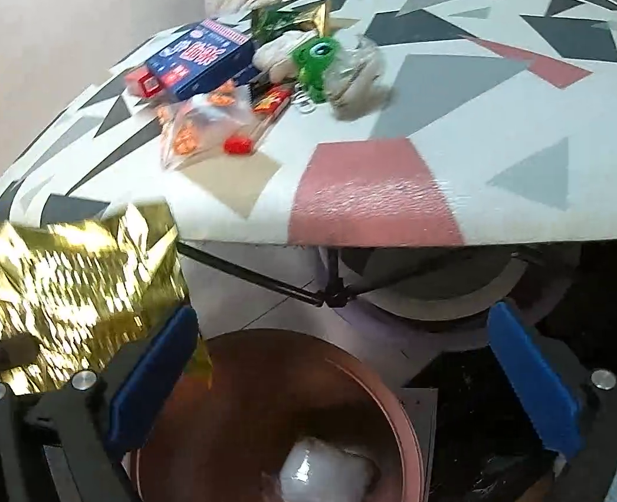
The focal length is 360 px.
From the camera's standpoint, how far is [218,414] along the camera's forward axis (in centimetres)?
38.0

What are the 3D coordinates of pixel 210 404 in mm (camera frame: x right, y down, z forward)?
(-110, 170, 366)

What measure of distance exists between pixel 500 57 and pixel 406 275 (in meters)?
0.278

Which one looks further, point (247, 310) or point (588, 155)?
point (247, 310)

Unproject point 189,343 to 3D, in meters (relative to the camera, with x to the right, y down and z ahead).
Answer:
(-0.039, 0.030, 0.110)

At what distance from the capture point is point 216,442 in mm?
385

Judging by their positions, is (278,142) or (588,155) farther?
(278,142)

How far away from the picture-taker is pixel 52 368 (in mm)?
157

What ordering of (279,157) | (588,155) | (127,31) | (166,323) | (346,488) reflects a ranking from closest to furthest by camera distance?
(166,323) → (588,155) → (279,157) → (346,488) → (127,31)

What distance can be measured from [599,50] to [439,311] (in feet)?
1.152

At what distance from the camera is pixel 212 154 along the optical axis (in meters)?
0.243

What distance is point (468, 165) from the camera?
0.168 metres

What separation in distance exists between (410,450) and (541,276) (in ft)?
1.094

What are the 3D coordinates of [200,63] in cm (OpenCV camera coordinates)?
(-9.3, -15.0, 26.1)

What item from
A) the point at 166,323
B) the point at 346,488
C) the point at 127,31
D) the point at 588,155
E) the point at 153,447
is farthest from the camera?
the point at 127,31

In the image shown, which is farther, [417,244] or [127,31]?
[127,31]

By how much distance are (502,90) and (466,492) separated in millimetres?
541

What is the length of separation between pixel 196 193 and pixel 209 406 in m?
0.257

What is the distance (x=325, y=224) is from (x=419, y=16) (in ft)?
1.071

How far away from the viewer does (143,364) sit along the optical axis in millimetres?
83

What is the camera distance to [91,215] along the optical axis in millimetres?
247

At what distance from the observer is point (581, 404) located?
5.6cm

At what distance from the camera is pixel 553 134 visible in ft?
0.533
